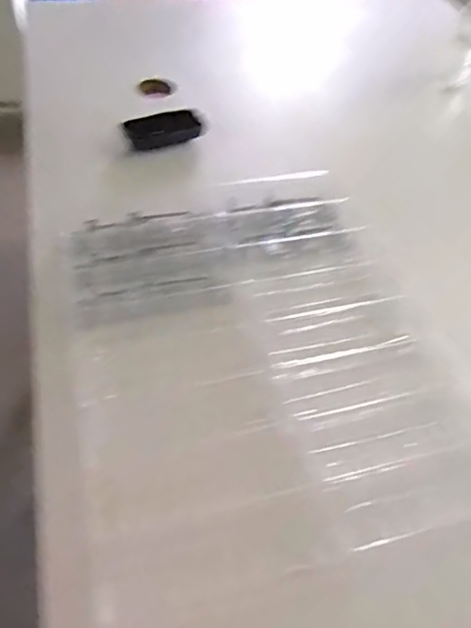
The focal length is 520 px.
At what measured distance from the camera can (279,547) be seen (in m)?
0.392

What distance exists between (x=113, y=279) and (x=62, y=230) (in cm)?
8.5

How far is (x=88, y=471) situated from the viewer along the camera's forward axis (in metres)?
0.426

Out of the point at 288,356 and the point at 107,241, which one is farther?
the point at 107,241

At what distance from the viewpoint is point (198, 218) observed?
1.983 feet

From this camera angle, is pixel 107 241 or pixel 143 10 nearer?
pixel 107 241

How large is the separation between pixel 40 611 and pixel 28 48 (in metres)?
0.876

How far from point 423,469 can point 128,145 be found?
52.4 centimetres

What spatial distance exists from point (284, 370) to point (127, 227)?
242 millimetres

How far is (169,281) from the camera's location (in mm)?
543

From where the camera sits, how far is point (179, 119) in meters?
0.701

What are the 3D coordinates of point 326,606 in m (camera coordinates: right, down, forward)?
(0.064, 0.205, 0.374)

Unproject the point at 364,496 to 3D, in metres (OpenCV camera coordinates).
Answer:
(0.098, 0.139, 0.402)

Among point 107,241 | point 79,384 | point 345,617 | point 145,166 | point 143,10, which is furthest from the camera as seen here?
point 143,10

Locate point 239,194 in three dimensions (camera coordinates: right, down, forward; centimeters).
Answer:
(0.5, -14.2, 61.4)

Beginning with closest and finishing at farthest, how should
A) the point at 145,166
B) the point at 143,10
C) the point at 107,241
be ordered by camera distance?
1. the point at 107,241
2. the point at 145,166
3. the point at 143,10

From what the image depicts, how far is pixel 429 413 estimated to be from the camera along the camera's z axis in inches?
17.85

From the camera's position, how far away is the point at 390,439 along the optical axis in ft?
1.454

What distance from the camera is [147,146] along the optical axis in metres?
0.692

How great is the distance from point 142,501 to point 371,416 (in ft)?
0.665

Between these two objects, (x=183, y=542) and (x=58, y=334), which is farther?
(x=58, y=334)

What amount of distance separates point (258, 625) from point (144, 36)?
1.032 metres

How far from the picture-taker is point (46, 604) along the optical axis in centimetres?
37.1
